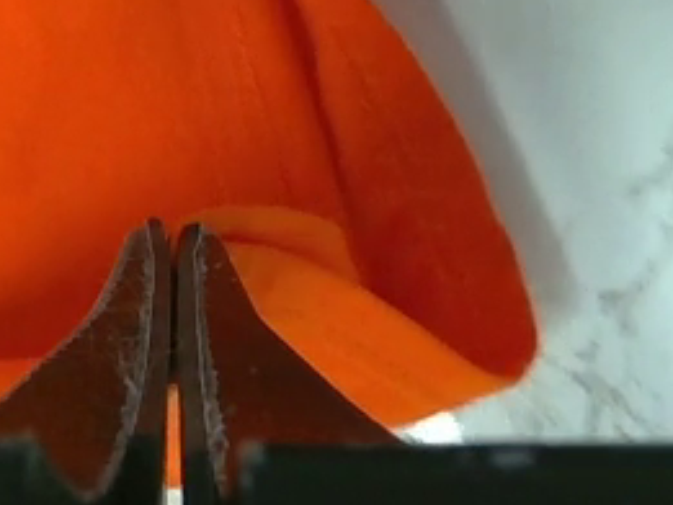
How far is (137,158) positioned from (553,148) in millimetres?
95

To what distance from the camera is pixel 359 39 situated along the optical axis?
0.700ft

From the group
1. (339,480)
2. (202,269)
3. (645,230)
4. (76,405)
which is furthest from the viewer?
(645,230)

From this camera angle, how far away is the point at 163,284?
120 mm

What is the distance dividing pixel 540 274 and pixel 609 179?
25 mm

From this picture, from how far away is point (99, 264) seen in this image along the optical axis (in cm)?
25.3

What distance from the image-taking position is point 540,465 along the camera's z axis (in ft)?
0.119

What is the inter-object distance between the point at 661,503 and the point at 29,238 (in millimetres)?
236

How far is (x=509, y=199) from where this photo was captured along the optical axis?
21.8cm

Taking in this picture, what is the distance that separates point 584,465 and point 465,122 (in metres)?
0.183

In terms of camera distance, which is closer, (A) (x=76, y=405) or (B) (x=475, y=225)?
(A) (x=76, y=405)

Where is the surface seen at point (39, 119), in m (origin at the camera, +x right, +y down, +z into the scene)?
(-0.073, -0.032, 0.241)

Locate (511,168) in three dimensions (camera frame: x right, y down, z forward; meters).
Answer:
(0.036, -0.018, 0.215)

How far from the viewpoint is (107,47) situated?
23.1 cm

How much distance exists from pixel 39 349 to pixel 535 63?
149 mm

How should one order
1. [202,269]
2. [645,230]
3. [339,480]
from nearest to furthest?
[339,480] < [202,269] < [645,230]

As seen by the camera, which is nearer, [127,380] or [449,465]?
[449,465]

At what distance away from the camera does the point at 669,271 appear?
8.37 inches

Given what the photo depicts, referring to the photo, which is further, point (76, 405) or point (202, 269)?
point (202, 269)

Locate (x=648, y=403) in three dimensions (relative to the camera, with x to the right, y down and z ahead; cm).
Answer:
(6.3, 3.0, 22.2)

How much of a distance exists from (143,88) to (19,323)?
78 millimetres

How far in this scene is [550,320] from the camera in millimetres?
223

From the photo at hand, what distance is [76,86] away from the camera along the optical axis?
9.28 inches
